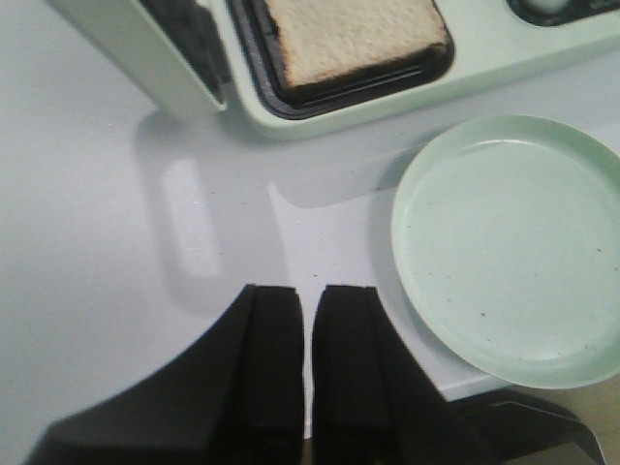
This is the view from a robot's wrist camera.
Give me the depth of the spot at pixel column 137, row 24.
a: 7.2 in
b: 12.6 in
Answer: a
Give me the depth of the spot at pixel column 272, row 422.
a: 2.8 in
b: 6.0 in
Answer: a
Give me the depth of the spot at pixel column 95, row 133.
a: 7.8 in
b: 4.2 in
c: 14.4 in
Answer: c
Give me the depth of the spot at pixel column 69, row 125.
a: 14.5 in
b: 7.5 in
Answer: a
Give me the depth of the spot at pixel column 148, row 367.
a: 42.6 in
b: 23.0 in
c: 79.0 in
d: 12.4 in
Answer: d
